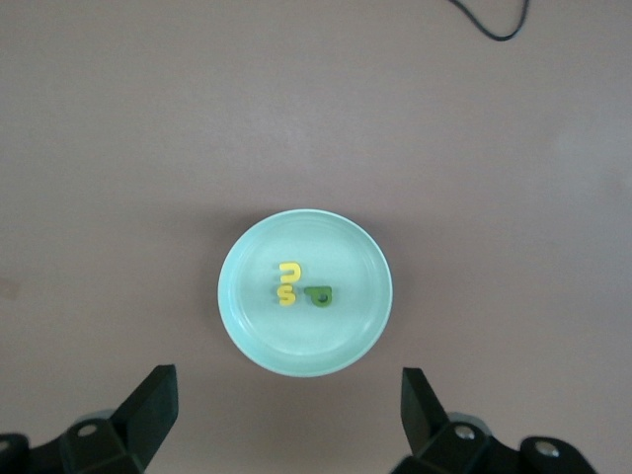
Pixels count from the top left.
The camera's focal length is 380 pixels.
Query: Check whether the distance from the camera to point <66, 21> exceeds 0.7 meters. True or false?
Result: False.
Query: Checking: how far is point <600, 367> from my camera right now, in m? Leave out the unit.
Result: 0.504
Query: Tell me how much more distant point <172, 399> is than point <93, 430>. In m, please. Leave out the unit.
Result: 0.041
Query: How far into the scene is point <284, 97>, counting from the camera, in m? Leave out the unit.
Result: 0.426
